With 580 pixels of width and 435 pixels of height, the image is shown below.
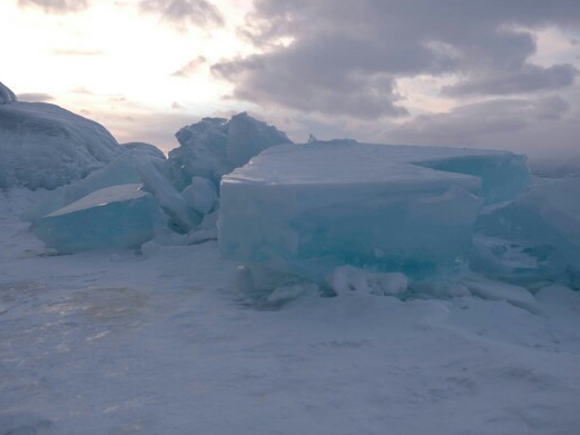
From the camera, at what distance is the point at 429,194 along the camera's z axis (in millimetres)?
4596

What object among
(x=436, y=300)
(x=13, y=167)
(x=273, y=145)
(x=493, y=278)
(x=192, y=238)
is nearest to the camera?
(x=436, y=300)

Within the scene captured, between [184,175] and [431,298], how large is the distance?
232 inches

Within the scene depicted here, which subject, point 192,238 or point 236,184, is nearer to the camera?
point 236,184

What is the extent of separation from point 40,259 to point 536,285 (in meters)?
5.83

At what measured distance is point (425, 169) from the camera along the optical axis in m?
5.26

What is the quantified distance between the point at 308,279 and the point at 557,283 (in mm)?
2610

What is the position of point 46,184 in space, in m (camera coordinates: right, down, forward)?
(-6.38, -0.87, 13.43)

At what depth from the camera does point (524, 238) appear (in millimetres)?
5940

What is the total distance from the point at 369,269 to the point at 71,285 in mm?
2953

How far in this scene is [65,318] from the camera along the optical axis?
396 cm

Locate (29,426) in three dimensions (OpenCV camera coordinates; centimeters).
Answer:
(-117, 94, 232)

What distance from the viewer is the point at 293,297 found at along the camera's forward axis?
14.6 feet

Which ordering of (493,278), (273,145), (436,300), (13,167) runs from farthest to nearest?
1. (13,167)
2. (273,145)
3. (493,278)
4. (436,300)

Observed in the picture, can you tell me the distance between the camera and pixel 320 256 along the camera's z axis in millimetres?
4507

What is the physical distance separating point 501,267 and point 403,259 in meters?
1.42

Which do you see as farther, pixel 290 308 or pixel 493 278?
pixel 493 278

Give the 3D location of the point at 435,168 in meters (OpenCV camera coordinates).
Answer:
(1.79, -0.60, 6.31)

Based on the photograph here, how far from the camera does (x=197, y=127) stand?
31.7 feet

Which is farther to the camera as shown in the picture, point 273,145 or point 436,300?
point 273,145

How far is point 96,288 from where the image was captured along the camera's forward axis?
500 centimetres

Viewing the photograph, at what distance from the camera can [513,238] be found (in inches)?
238

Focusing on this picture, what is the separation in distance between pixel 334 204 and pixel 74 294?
2.54 meters
